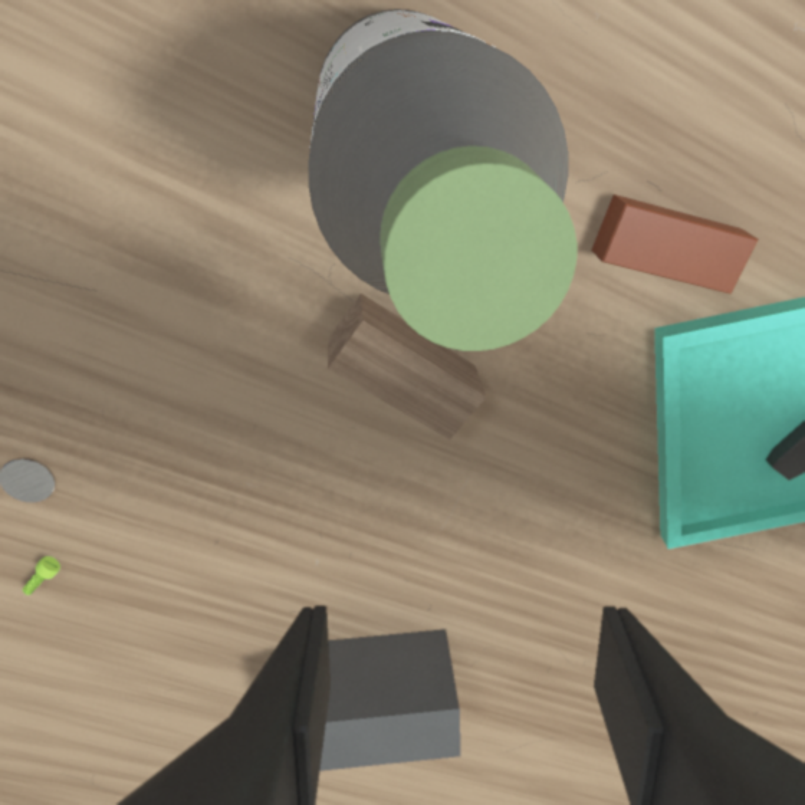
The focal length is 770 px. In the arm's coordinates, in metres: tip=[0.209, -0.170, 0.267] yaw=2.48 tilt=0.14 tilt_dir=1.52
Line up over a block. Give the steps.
Block: pixel (404, 367)
Spot straight below the gripper: (391, 271)
Gap right in the picture ≈ 0.003 m
Gap up in the picture ≈ -0.028 m
Picture right, in the arm's axes = (cos(yaw), sin(yaw)) = (cos(2.48), sin(2.48)) = (-0.789, 0.614)
Picture up, in the arm's axes = (-sin(yaw), cos(yaw)) = (-0.614, -0.789)
Move = gap right * picture right + gap up * picture up = 0.003 * (-0.789, 0.614) + (-0.028) * (-0.614, -0.789) = (0.015, 0.024) m
Goal = tip + move = (0.209, -0.170) + (0.015, 0.024) = (0.224, -0.146) m
Distance to move = sqrt(0.015^2 + 0.024^2) = 0.028 m
Already lined up (within 0.02 m)? 0.028 >= 0.02, so no
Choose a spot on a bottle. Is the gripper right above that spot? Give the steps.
Bottle: pixel (460, 206)
Spot straight below the gripper: (391, 271)
Gap right in the picture ≈ 0.000 m
Gap up in the picture ≈ 0.073 m
Picture right, in the arm's axes = (cos(yaw), sin(yaw)) = (cos(2.48), sin(2.48)) = (-0.789, 0.614)
Picture up, in the arm's axes = (-sin(yaw), cos(yaw)) = (-0.614, -0.789)
Move = gap right * picture right + gap up * picture up = 0.000 * (-0.789, 0.614) + 0.073 * (-0.614, -0.789) = (-0.045, -0.058) m
Goal = tip + move = (0.209, -0.170) + (-0.045, -0.058) = (0.164, -0.228) m
Distance to move = sqrt((-0.045)^2 + (-0.058)^2) = 0.073 m
Lined up (within 0.02 m)? 0.073 >= 0.02, so no
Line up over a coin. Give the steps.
Coin: pixel (28, 479)
Spot straight below the gripper: (391, 271)
Gap right in the picture ≈ -0.160 m
Gap up in the picture ≈ -0.088 m
Picture right, in the arm's axes = (cos(yaw), sin(yaw)) = (cos(2.48), sin(2.48)) = (-0.789, 0.614)
Picture up, in the arm's axes = (-sin(yaw), cos(yaw)) = (-0.614, -0.789)
Move = gap right * picture right + gap up * picture up = -0.160 * (-0.789, 0.614) + (-0.088) * (-0.614, -0.789) = (0.180, -0.029) m
Goal = tip + move = (0.209, -0.170) + (0.180, -0.029) = (0.389, -0.199) m
Distance to move = sqrt(0.180^2 + (-0.029)^2) = 0.182 m
Already lined up (within 0.02 m)? 0.182 >= 0.02, so no
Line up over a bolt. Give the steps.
Bolt: pixel (42, 572)
Spot straight below the gripper: (391, 271)
Gap right in the picture ≈ -0.162 m
Gap up in the picture ≈ -0.135 m
Picture right, in the arm's axes = (cos(yaw), sin(yaw)) = (cos(2.48), sin(2.48)) = (-0.789, 0.614)
Picture up, in the arm's axes = (-sin(yaw), cos(yaw)) = (-0.614, -0.789)
Move = gap right * picture right + gap up * picture up = -0.162 * (-0.789, 0.614) + (-0.135) * (-0.614, -0.789) = (0.211, 0.007) m
Goal = tip + move = (0.209, -0.170) + (0.211, 0.007) = (0.420, -0.163) m
Distance to move = sqrt(0.211^2 + 0.007^2) = 0.211 m
Already lined up (within 0.02 m)? 0.211 >= 0.02, so no
